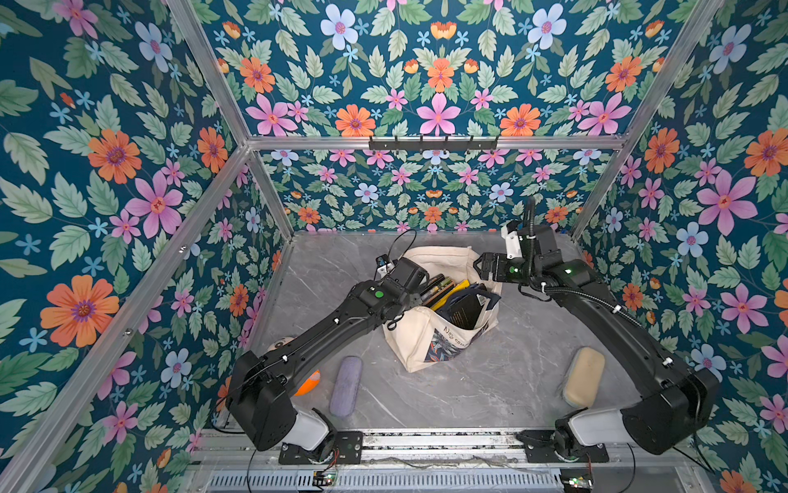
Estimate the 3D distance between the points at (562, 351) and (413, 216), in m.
0.707
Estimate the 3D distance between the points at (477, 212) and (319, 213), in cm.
62.6
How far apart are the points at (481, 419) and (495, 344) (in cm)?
22.3
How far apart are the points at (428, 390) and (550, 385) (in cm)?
34.9
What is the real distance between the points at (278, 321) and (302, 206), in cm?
44.5
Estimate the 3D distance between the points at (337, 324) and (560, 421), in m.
0.549
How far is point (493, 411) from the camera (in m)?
0.812
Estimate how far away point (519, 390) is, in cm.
84.7
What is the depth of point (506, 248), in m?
0.702
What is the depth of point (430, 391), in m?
0.843
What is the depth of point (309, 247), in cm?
118.8
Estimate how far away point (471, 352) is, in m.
0.913
